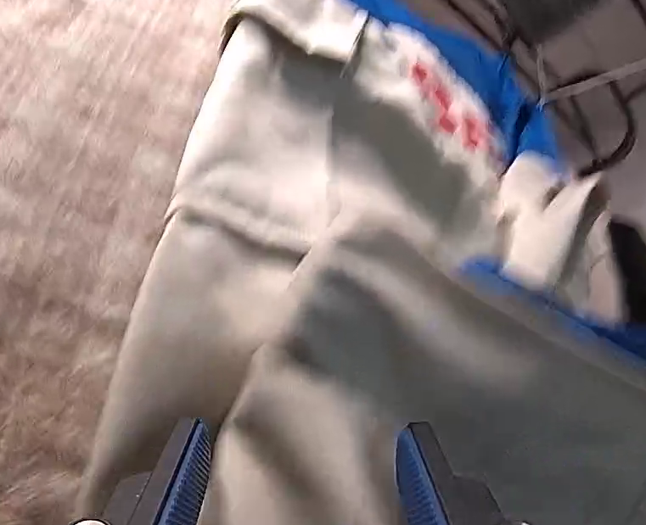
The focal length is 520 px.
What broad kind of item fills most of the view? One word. Fabric
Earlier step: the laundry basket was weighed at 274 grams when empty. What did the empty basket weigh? 274 grams
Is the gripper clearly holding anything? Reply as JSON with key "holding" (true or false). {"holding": false}
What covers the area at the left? Brownish, carpet-like surface
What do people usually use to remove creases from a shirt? A clothes iron
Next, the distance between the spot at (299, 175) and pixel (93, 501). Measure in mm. 125 mm.
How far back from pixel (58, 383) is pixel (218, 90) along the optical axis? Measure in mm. 52 mm.
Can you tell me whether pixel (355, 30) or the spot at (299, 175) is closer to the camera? The spot at (299, 175).
